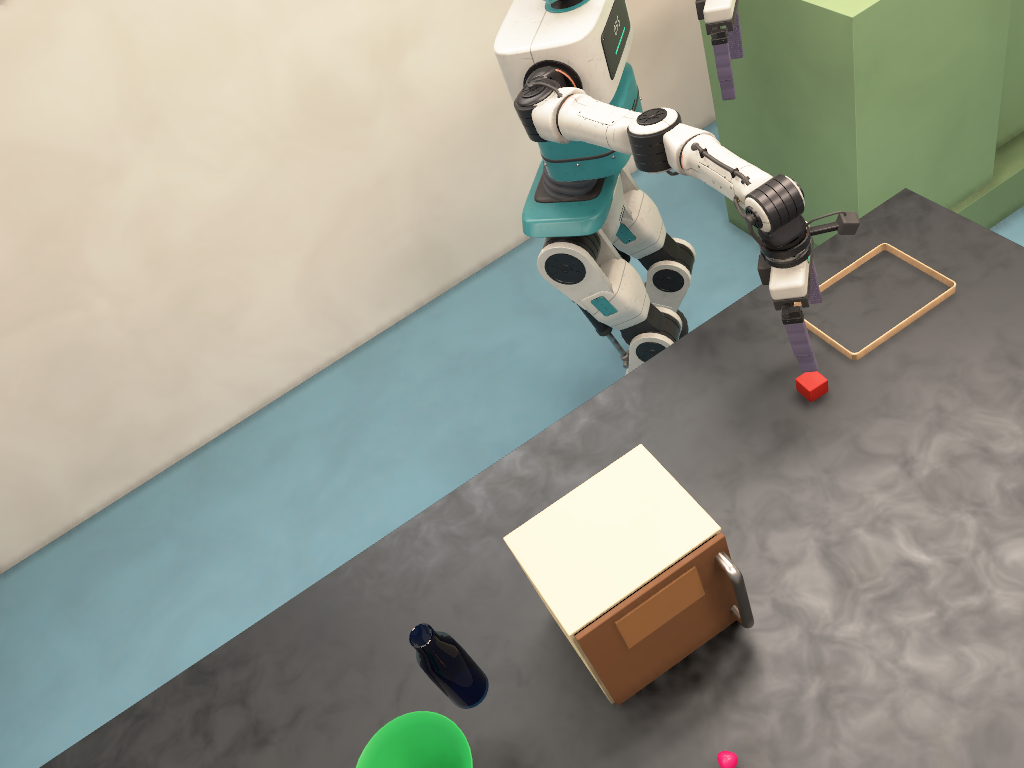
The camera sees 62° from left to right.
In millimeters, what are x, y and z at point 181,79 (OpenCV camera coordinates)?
(-930, -857, 2410)

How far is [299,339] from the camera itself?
3.076m

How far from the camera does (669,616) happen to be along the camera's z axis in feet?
3.494

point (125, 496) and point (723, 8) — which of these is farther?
point (125, 496)

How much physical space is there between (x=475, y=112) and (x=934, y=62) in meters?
1.411

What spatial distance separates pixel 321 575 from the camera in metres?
2.581

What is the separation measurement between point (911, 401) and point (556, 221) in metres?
0.907

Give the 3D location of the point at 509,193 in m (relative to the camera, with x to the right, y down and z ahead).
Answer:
(-0.009, -0.701, 3.150)

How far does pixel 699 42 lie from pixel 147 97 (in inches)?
76.31

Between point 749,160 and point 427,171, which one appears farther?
point 427,171

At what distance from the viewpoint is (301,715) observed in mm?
1297

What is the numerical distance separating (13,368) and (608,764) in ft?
7.641

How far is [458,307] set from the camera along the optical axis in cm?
318.2

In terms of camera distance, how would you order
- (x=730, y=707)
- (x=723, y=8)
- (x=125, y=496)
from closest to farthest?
(x=730, y=707)
(x=723, y=8)
(x=125, y=496)

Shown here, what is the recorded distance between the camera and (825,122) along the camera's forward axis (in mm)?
2214

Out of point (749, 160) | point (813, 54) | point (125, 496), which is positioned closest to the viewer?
point (813, 54)

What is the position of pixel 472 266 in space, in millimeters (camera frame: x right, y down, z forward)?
(-150, -447, 3258)

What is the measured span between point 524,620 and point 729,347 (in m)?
0.591

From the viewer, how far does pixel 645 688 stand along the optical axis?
3.798ft

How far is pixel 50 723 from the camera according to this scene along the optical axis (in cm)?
254.7

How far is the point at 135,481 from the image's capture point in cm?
308.6

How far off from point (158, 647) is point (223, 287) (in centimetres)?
114.7
